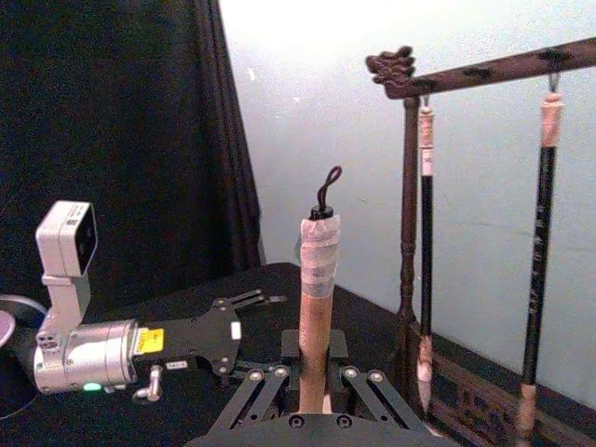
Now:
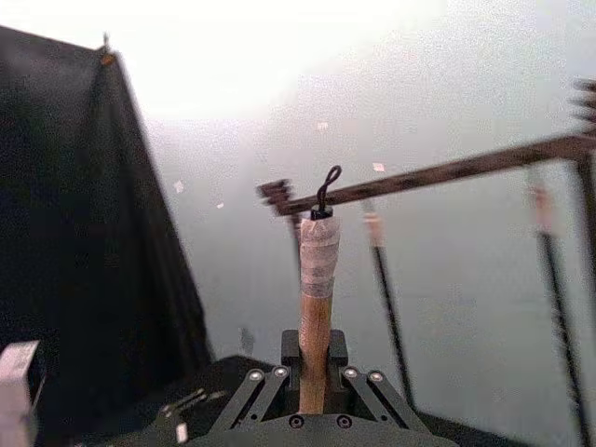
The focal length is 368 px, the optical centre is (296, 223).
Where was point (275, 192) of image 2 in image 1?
[391, 64]
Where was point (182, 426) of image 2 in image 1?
[236, 323]
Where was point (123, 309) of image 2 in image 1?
[182, 198]
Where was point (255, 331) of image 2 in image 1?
hidden
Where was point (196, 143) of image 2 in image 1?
[277, 21]
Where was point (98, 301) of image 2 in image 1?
[158, 185]
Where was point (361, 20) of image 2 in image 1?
out of view
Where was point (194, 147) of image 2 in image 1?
[274, 26]
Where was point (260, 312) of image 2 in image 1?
hidden
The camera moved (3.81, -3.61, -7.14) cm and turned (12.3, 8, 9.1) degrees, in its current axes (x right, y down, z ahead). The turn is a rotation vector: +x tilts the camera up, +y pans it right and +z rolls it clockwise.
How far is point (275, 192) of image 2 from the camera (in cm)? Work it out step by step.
Match in image 1: (391, 64)
Lens distortion: small
Without the rotation = (391, 64) rotated by (-12.3, -8, -9.1) degrees = (315, 145)
Shift in y = 145 − 192 = -47 px
Pixels from centre = 145 − 223 = -78 px
Depth = (focal length × move down − pixels from centre × move ahead) ÷ shift = (368 × (-3.61) − (-78) × (-7.14)) ÷ (-47) = (-1328.48 − 556.92) ÷ (-47) = -1885.4 ÷ (-47) = 40.1 cm
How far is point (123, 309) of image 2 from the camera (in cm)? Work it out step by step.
Match in image 1: (182, 198)
Lens distortion: small
Without the rotation = (182, 198) rotated by (-12.3, -8, -9.1) degrees = (124, 302)
Shift in y = 302 − 309 = -7 px, too small to triangulate
Depth by eye ≈ 93.3 cm
